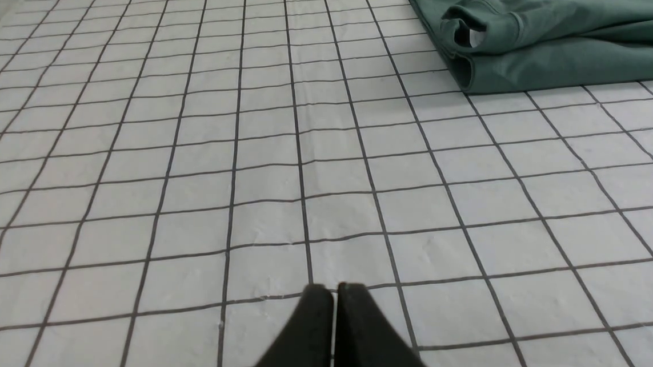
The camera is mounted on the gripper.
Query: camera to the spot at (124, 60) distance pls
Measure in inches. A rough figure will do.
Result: About 20in
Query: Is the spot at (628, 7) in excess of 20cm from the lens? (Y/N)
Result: Y
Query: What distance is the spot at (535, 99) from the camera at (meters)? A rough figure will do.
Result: About 0.42m
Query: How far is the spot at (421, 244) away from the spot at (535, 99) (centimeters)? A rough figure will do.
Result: About 19cm
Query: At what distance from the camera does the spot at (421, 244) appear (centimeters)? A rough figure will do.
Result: About 30cm
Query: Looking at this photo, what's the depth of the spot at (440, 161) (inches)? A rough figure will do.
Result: About 14in
